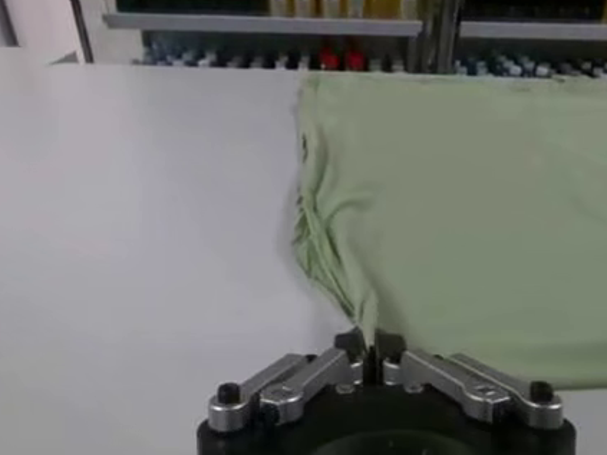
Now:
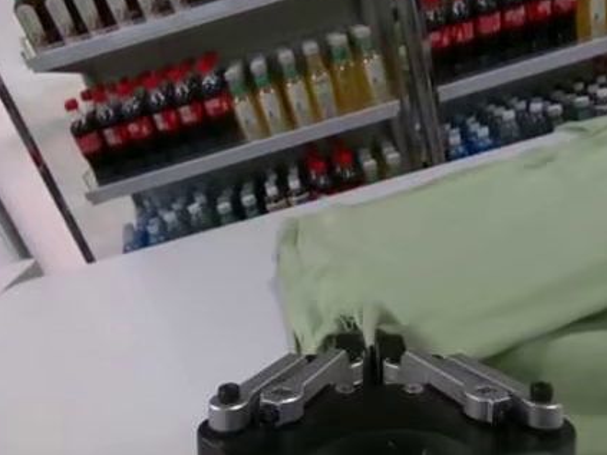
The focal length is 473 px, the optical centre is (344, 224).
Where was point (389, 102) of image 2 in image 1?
[413, 21]
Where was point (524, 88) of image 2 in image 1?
[538, 51]
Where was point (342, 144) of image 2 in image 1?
[357, 48]
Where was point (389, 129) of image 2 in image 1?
[405, 48]
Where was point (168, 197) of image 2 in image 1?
[179, 46]
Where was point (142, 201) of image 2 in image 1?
[151, 43]
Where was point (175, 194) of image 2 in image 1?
[187, 46]
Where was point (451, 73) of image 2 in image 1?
[478, 13]
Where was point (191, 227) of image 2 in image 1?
hidden
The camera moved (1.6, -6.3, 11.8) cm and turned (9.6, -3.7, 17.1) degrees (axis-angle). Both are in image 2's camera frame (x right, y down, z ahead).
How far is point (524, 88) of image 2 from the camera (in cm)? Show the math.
In image 1: (538, 51)
Lens distortion: small
Corrected for the turn = (538, 51) rotated by (-9.6, 3.7, -17.1) degrees = (516, 81)
Disparity in x = 516 - 524 = -8 px, too small to triangulate
Depth ≈ 152.6 cm
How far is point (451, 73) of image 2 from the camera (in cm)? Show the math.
In image 1: (478, 13)
Lens distortion: small
Corrected for the turn = (478, 13) rotated by (-9.6, 3.7, -17.1) degrees = (448, 66)
Disparity in y = 66 - 73 = -7 px, too small to triangulate
Depth ≈ 129.0 cm
